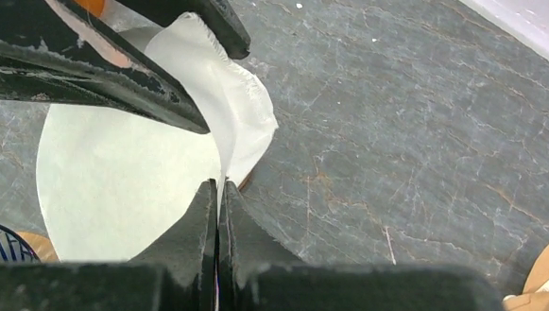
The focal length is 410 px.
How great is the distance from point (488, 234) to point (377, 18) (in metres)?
0.27

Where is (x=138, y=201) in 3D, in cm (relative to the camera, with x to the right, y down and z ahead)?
(-5.1, 1.7, 14.9)

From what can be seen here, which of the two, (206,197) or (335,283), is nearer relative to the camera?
(335,283)

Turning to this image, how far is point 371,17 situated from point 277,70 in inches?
5.48

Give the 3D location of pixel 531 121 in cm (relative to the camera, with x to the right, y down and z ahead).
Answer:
(27.7, -3.8, 48.0)

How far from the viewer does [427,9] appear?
0.52m

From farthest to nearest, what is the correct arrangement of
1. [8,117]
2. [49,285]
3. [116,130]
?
[8,117] → [116,130] → [49,285]

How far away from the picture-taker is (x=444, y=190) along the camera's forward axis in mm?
440

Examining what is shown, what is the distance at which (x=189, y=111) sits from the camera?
10.8 centimetres

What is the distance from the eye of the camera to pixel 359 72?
477 millimetres

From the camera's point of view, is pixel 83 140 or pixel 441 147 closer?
pixel 83 140

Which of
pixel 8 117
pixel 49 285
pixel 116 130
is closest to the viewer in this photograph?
pixel 49 285

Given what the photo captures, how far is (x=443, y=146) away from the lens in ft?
1.50

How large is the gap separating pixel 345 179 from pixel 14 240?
0.32 m

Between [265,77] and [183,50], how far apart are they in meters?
0.34

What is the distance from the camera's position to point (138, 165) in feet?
0.49

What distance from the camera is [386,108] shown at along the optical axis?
0.47m

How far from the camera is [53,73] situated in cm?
8.5

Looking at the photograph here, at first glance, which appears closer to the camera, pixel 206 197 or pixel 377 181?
pixel 206 197

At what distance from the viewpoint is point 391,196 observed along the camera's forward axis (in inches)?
16.98

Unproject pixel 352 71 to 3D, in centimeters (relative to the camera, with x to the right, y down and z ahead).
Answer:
(8.7, -9.6, 47.5)

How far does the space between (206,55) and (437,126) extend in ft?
1.28

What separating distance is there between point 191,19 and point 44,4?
49mm
